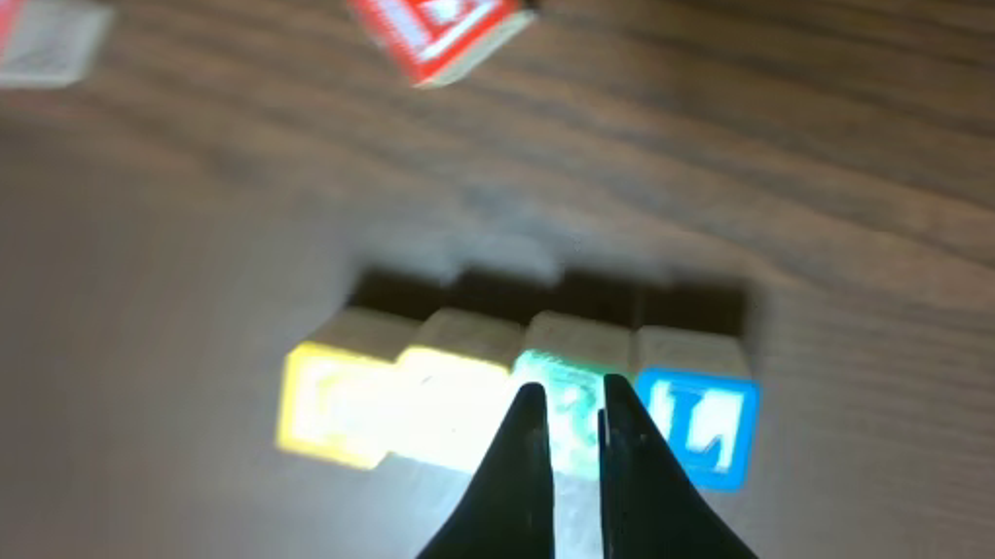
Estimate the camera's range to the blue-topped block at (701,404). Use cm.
15.7 cm
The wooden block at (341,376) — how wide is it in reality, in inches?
1.3 in
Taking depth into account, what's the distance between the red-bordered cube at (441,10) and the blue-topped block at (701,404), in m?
0.115 m
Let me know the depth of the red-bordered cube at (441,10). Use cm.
15.0 cm
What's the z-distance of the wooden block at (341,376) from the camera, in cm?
16.8 cm
